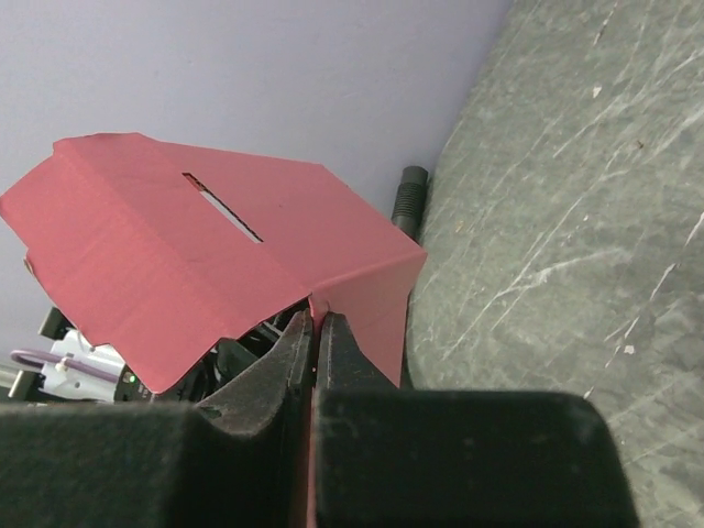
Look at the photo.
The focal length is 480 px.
Input: For this image, determine the depth of point (26,65). No need to be exact.
Output: 67 centimetres.
Input: Can you tell if point (6,63) is closer to the camera than point (648,40)? Yes or no?
Output: No.
Input: what is distance between point (503,196) and point (6,63)
No need to be exact.
Output: 71 centimetres.
Input: Camera distance of point (553,180)? No need to be exact.
Output: 47 centimetres.
Input: From where this photo was taken, how far away is point (246,114)? No need to be exact.
Output: 74 centimetres.
Input: For this photo, is point (581,441) or point (503,196) closer to the camera?
Output: Point (581,441).
